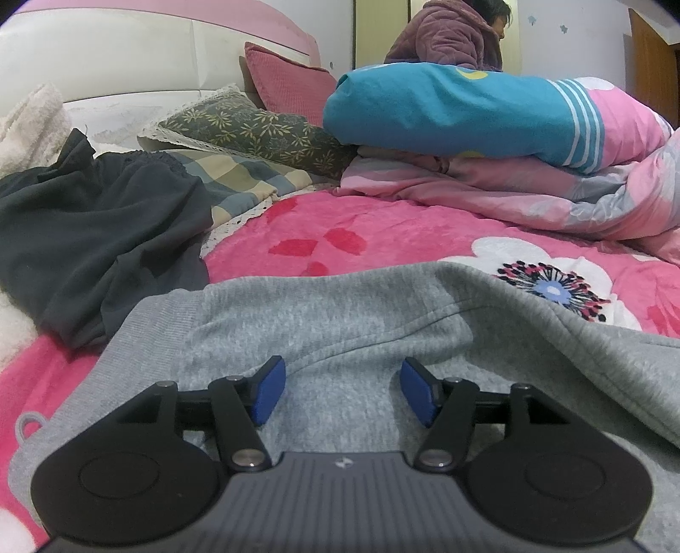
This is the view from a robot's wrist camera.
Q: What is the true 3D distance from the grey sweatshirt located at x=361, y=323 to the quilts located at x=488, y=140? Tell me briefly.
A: Straight line: 38.2 cm.
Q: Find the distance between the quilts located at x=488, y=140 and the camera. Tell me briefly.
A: Maybe 38.8 cm.
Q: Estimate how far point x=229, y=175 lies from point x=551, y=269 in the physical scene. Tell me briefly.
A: Close to 44.2 cm.
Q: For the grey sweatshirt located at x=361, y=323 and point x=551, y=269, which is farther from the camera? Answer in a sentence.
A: Point x=551, y=269 is further away.
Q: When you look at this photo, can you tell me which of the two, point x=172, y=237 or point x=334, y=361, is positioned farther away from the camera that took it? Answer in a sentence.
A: Point x=172, y=237 is the farther one.
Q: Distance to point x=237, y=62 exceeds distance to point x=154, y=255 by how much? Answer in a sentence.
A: Point x=237, y=62 is 41.7 cm farther back.
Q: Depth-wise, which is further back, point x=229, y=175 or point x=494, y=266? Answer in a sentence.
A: Point x=229, y=175 is more distant.
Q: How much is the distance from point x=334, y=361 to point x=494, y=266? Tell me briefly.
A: Roughly 23.0 cm in a straight line.
